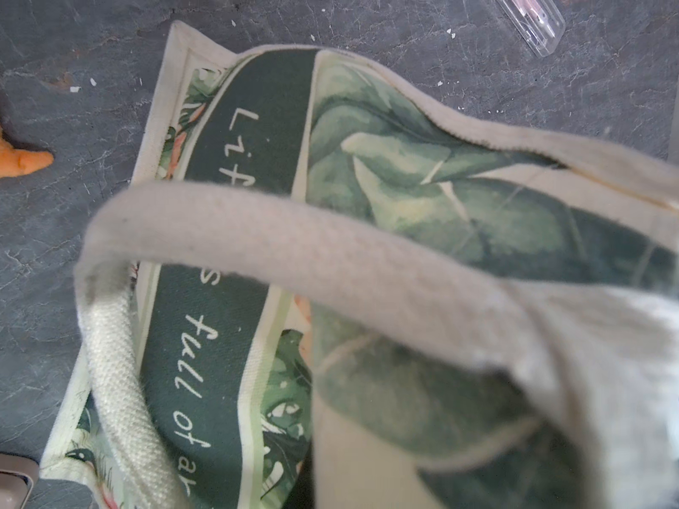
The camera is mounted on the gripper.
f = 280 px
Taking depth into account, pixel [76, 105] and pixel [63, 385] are 23 centimetres apart.
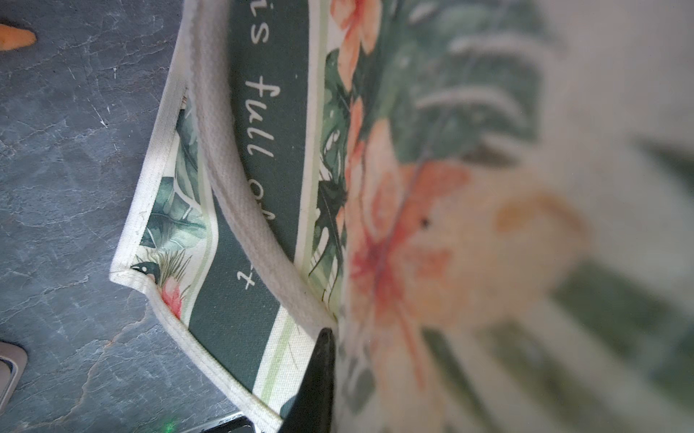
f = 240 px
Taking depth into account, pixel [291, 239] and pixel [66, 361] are 29 centimetres apart.
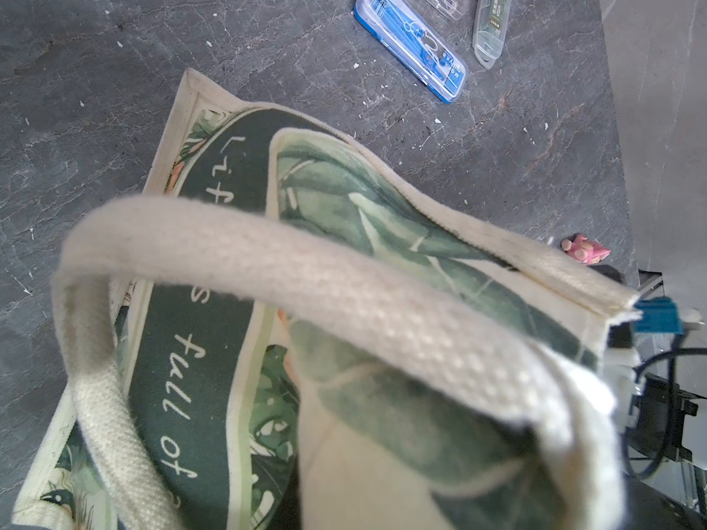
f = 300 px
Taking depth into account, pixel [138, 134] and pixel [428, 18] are 35 centimetres apart.
